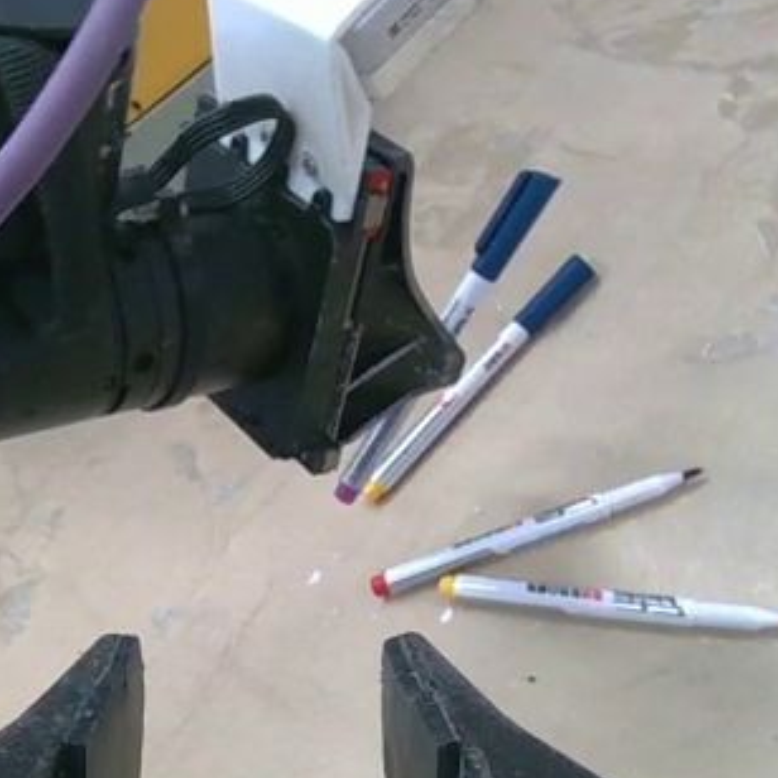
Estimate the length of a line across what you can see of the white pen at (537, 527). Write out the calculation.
True span ≈ 13.4 cm
Opposite edges: (372, 588), (699, 469)
Apparent span = √((699 - 372)² + (588 - 469)²) = 348 px
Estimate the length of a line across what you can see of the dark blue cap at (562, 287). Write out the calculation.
True span ≈ 3.9 cm
Opposite edges: (523, 327), (587, 263)
Apparent span = √((587 - 523)² + (327 - 263)²) = 91 px
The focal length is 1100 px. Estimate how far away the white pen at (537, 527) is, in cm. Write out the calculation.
Depth = focal length · true span / apparent span = 1100 · 13.4 / 348 = 42.4 cm
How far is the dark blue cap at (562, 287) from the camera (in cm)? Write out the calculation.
Depth = focal length · true span / apparent span = 1100 · 3.9 / 91 = 47.1 cm
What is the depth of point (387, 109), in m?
0.627
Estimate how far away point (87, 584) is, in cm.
56.9
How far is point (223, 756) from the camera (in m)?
0.463
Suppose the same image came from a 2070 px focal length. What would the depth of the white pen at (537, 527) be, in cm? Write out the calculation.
Depth = focal length · true span / apparent span = 2070 · 13.4 / 348 = 79.7 cm
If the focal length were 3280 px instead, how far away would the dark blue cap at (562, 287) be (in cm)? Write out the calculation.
Depth = focal length · true span / apparent span = 3280 · 3.9 / 91 = 140.6 cm
